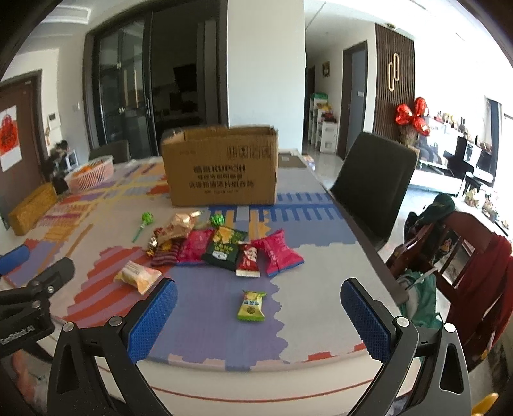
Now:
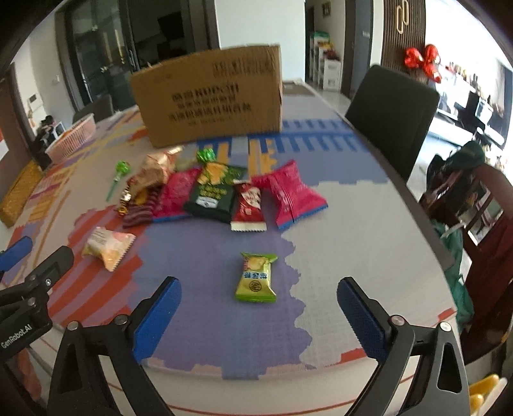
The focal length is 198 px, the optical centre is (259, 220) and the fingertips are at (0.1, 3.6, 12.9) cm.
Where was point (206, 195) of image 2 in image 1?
[218, 250]
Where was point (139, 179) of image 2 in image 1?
[167, 231]
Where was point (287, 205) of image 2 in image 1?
[274, 260]
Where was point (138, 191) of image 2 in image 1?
[165, 241]
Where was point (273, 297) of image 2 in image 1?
[262, 317]
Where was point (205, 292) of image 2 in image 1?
[215, 313]
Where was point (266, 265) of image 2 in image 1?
[259, 297]
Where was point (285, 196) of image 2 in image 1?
[273, 254]
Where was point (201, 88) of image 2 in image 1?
[217, 165]
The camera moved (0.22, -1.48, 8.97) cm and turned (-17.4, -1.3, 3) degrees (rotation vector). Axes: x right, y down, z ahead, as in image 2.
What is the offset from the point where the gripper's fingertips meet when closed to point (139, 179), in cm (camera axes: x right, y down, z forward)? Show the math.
Same point in image 1: (167, 231)
Lens distortion: too large to triangulate
Depth: about 20.6 cm
Right of the camera: about -14.7 cm
Down from the camera: about -5.0 cm
Offset = (right, down, depth) - fingertips = (-14.7, -5.0, 20.6) - (0.1, 3.6, 12.9) = (-14.8, -8.6, 7.7) cm
Between the fingers? no
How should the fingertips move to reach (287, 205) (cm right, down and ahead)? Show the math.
Same point in image 1: (274, 260)
Lens distortion: small
With the camera's turn undone = (274, 260) rotated by (17.4, 1.3, -3) degrees = (279, 198)
Parallax in x = 279 - 287 = -8 px, too small to triangulate
Depth: about 18.4 cm
Right of the camera = (x - centre x) * depth / focal length = (287 - 259) * 18.4 / 198 = 2.6 cm
Down from the camera = (y - centre y) * depth / focal length = (205 - 220) * 18.4 / 198 = -1.4 cm
Offset = (right, down, depth) - fingertips = (2.6, -1.4, 18.4) - (0.1, 3.6, 12.9) = (2.5, -5.0, 5.5) cm
Between the fingers? no
